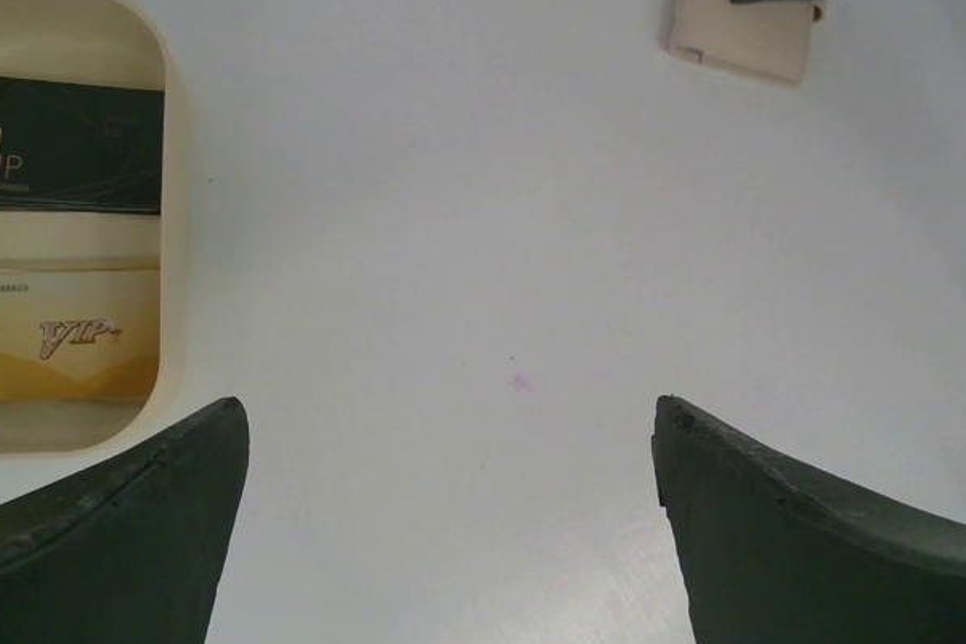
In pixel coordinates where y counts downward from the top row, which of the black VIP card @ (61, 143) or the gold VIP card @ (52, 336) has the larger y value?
The gold VIP card.
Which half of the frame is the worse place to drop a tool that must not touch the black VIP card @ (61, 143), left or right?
Left.
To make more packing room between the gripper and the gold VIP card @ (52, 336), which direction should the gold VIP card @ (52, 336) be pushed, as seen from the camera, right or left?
Left.
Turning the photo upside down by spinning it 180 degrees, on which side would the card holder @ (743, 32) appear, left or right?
Left.
